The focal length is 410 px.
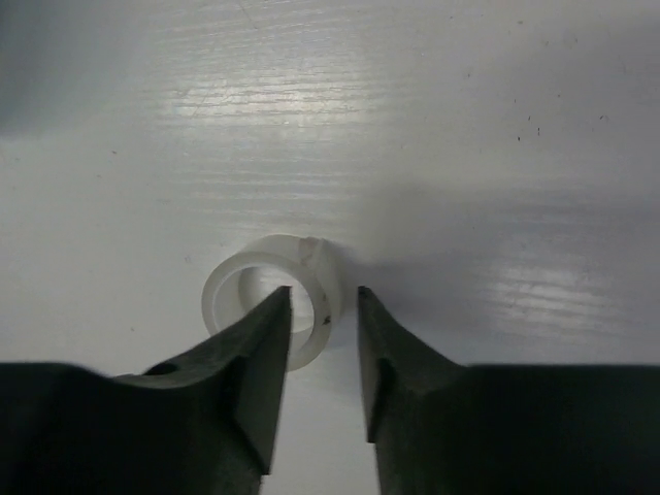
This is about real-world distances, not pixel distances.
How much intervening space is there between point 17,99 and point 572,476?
0.702 feet

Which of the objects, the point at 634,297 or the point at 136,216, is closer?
the point at 634,297

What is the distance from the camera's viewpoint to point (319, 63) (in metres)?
0.132

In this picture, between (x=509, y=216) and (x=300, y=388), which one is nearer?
(x=509, y=216)

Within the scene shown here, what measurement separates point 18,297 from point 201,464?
7.77 inches

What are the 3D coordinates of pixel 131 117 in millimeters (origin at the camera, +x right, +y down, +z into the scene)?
(-79, -49, 154)

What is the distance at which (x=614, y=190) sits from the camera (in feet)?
0.404

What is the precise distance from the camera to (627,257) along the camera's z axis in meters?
0.128

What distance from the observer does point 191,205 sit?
0.524 feet

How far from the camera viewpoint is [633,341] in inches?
5.37

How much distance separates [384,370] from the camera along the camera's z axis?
0.253ft

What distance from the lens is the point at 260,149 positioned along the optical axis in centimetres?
14.6

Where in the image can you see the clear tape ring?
[232,299]

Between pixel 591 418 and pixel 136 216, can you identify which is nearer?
pixel 591 418

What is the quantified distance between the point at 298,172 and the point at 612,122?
99 millimetres

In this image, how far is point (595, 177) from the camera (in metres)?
0.123

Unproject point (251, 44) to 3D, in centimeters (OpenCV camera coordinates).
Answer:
(-2.9, -6.7, 13.5)

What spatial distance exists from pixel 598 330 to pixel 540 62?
91 mm
